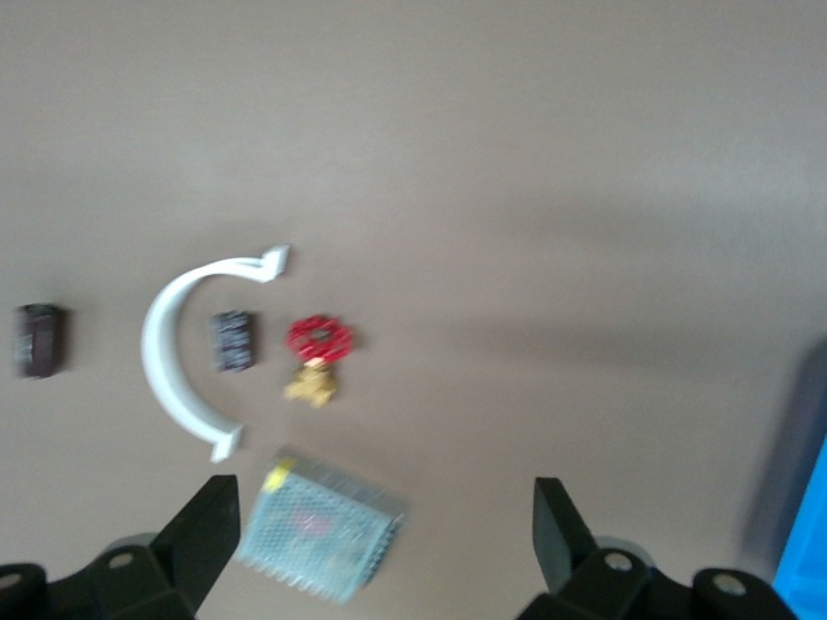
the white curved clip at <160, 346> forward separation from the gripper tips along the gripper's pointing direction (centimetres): 27.1
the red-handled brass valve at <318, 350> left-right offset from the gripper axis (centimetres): 6.7 to the left
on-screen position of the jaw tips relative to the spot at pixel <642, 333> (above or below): below
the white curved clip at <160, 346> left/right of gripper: left
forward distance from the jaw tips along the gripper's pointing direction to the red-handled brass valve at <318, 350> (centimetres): 22.8
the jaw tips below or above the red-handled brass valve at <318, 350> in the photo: below
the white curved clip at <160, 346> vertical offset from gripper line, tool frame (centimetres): 1.1 up
